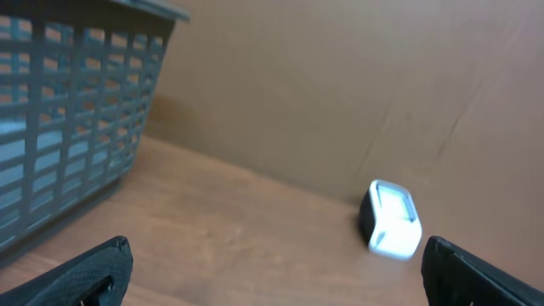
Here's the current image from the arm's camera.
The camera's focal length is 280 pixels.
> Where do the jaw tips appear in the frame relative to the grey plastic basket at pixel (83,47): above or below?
below
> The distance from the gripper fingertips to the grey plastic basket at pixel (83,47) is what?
10.1 inches
